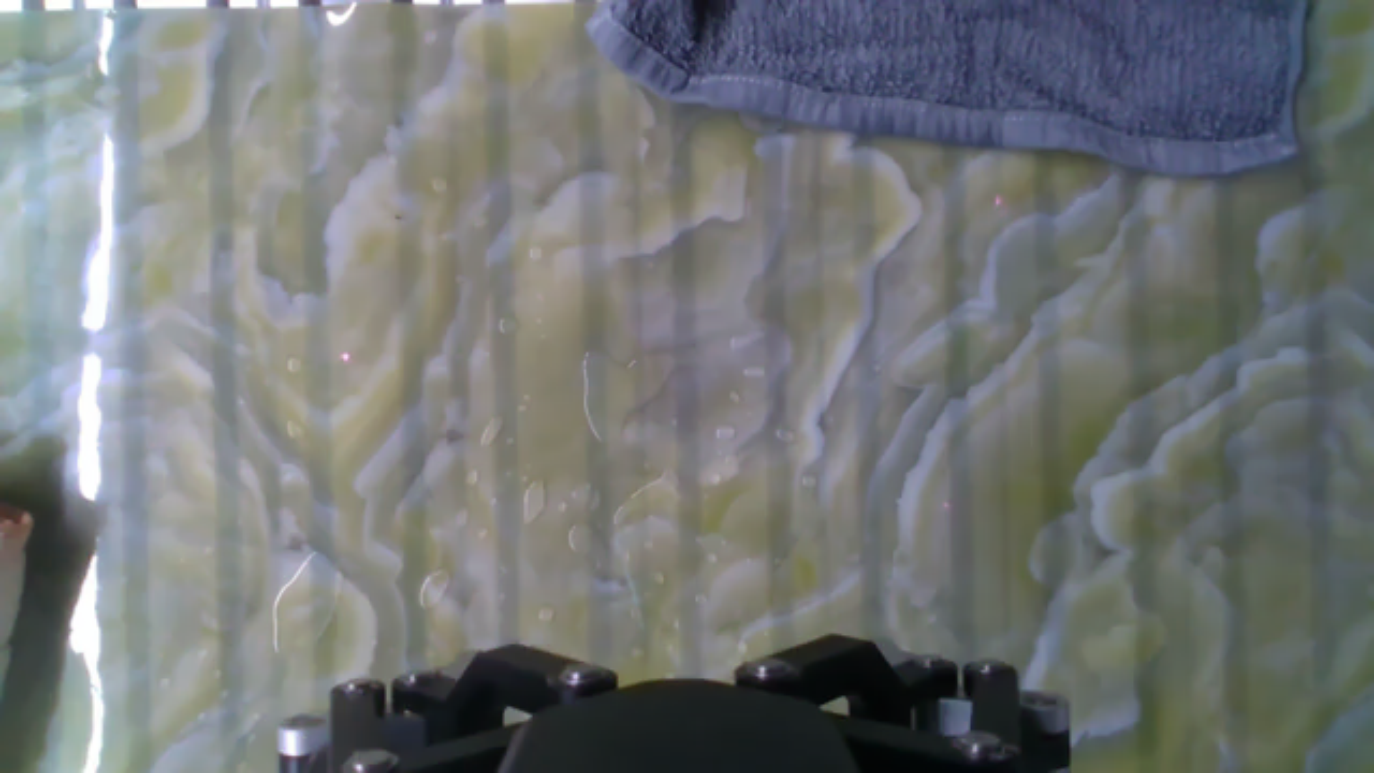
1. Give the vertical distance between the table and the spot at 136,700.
0.0 inches
